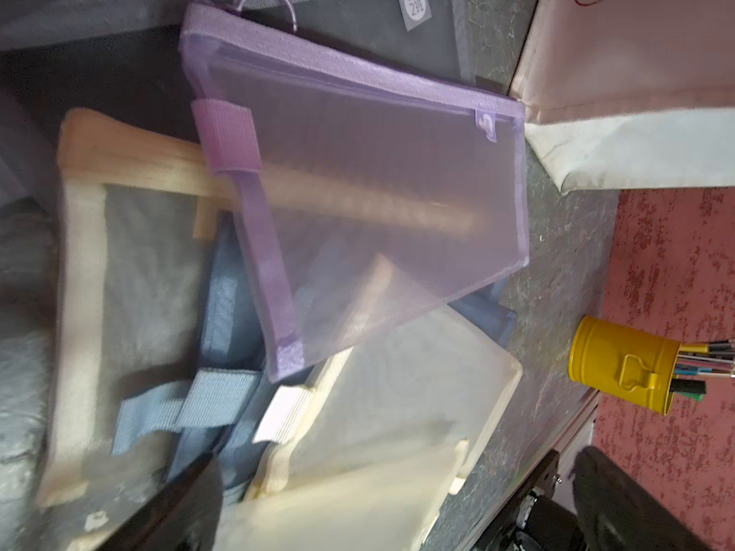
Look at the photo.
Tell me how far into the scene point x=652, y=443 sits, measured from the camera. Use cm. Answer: roughly 60.9cm
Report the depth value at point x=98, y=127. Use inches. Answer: roughly 4.0in
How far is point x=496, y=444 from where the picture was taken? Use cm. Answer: roughly 38.3cm
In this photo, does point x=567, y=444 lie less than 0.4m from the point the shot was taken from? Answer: nope
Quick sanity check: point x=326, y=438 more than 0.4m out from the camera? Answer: nope
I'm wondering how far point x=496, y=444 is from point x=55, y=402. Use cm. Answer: roughly 36.9cm
